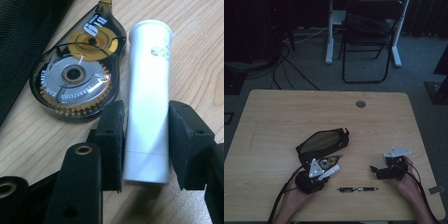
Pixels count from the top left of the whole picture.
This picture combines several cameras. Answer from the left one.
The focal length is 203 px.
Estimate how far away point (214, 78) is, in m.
0.130
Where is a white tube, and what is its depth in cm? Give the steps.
Location: (147, 98)
Edges: (129, 100), (168, 102)
Span in the image = sqrt((168 - 129)**2 + (102 - 100)**2) = 39 px
Physical span ~ 1.8 cm
Depth = focal length * physical span / span in the image = 203 * 1.8 / 39 = 9.4 cm
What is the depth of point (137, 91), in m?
0.090
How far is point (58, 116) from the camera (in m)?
0.111
